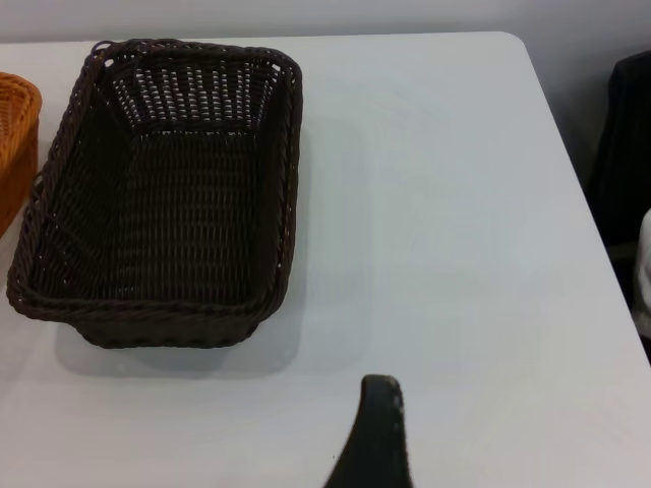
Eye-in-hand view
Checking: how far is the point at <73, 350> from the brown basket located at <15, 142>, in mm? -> 200 mm
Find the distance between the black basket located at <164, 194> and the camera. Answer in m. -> 0.609 m
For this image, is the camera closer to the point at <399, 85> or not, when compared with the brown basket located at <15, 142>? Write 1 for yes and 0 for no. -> 0
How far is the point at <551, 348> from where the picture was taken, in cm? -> 52.0 cm
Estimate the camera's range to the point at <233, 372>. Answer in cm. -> 50.4 cm
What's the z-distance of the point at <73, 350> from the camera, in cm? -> 51.5 cm
